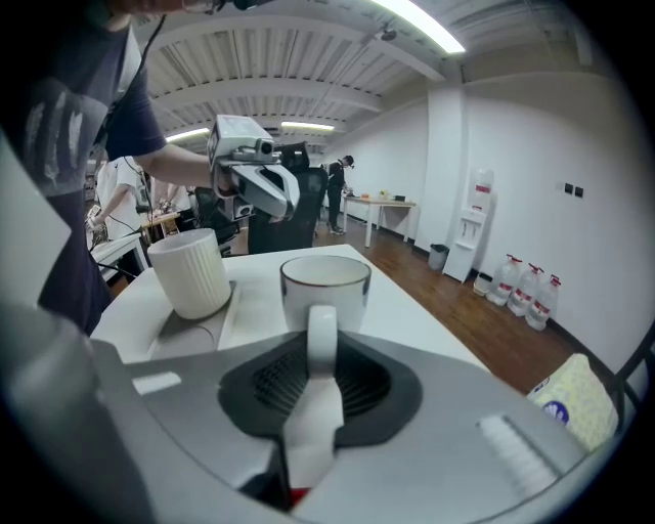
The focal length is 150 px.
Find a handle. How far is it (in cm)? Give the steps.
Position in the image: (321, 326)
Edges: (307, 341), (337, 341)
Span in pixels = 337 - 307 = 30 px
Actual span ≈ 2.0 cm
Depth = focal length · actual span / span in pixels = 150 · 2.0 / 30 = 10.0 cm
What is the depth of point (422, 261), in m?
1.779
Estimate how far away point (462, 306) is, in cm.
107.3
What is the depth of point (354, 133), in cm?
286.5
